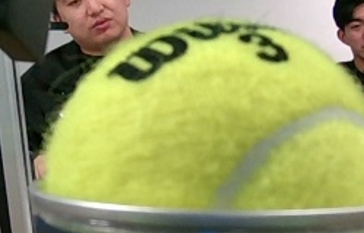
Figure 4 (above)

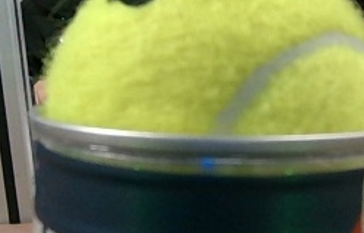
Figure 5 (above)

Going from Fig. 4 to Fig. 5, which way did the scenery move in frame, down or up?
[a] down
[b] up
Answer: b
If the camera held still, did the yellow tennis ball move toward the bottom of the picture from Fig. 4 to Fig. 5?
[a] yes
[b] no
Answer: b
